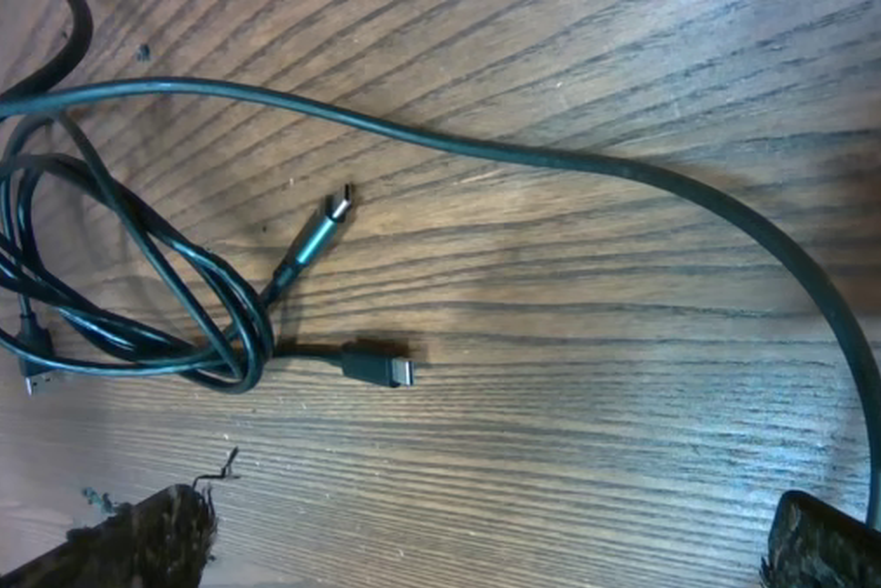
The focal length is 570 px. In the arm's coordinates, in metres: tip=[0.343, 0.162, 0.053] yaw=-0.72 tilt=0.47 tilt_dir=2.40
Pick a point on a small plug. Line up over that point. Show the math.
Small plug: pixel (39, 380)
Spot straight below the gripper: (608, 357)
Offset right in the image ≈ -0.346 m
Offset up in the image ≈ -0.106 m
Image right, in the arm's axes = (cos(yaw), sin(yaw)) = (cos(-0.72), sin(-0.72)) = (0.752, -0.659)
Image up, in the arm's axes = (-sin(yaw), cos(yaw)) = (0.659, 0.752)
Move = offset right · image right + offset up · image up = -0.346 · (0.752, -0.659) + (-0.106) · (0.659, 0.752) = (-0.330, 0.148) m
Goal = tip + move = (0.343, 0.162) + (-0.330, 0.148) = (0.013, 0.310) m
Length of the move = √((-0.330)² + 0.148²) = 0.362 m
Lined up already (within 0.02 m)? 0.362 ≥ 0.02, so no
